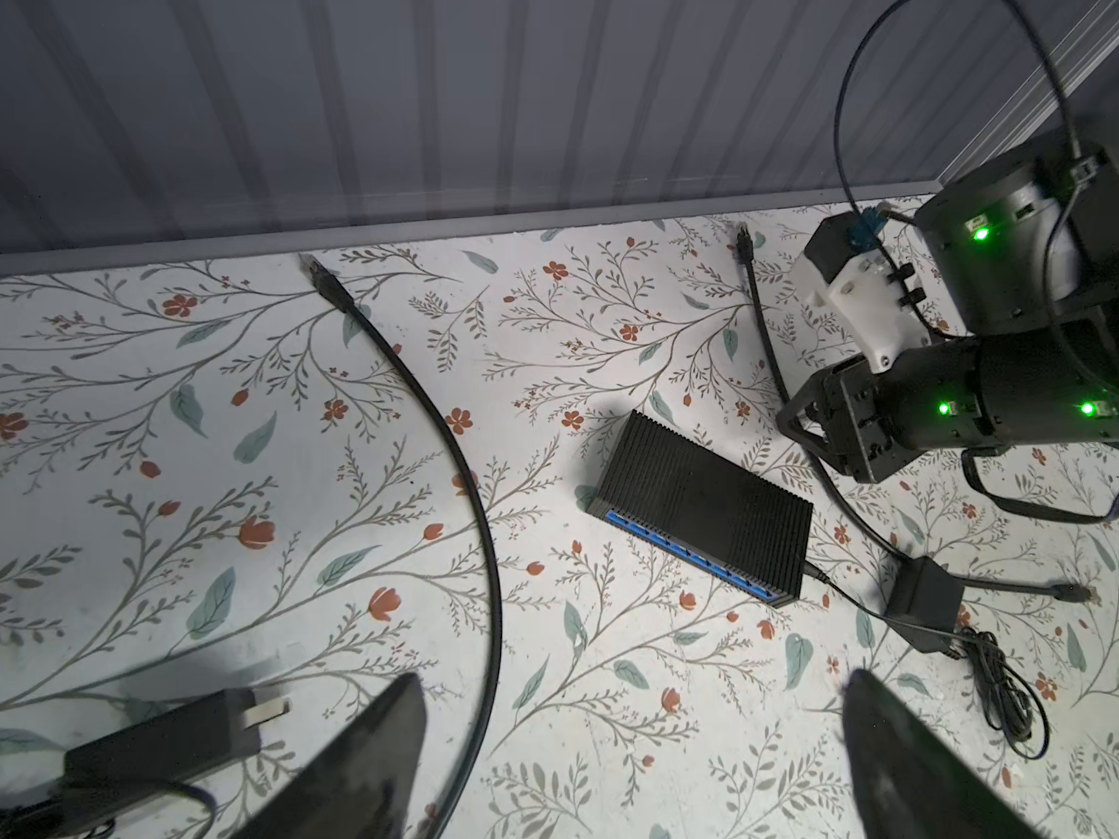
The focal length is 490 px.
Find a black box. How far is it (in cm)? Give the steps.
Location: (684, 499)
Edge pixels: (610, 461), (804, 559)
Apparent span = sqrt((804 - 610)**2 + (559 - 461)**2) = 217 px
True span ~ 13.9 cm
Distance = focal length * true span / apparent span = 490 * 13.9 / 217 = 31.4 cm
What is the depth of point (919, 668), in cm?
33.9
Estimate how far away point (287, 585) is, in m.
0.251
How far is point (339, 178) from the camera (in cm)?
34.9
